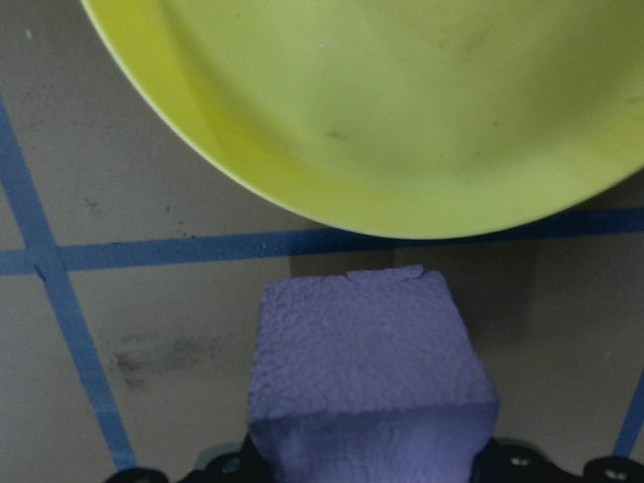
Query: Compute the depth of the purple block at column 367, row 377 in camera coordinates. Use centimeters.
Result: ~10.9 centimeters.
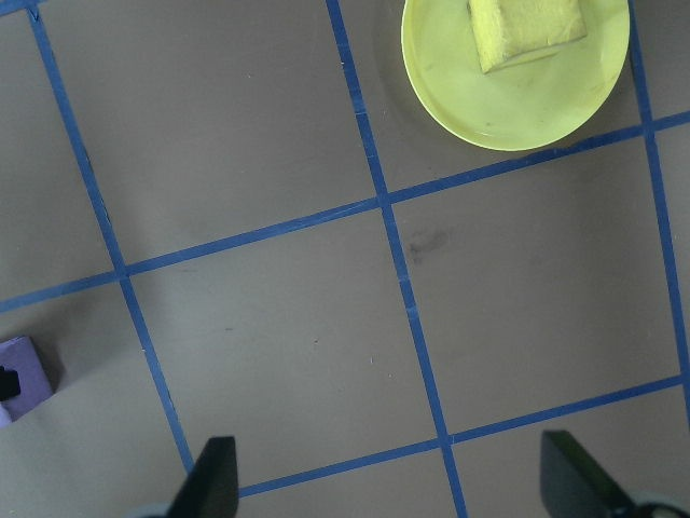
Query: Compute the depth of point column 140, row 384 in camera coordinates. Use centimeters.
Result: ~46.7 centimeters.
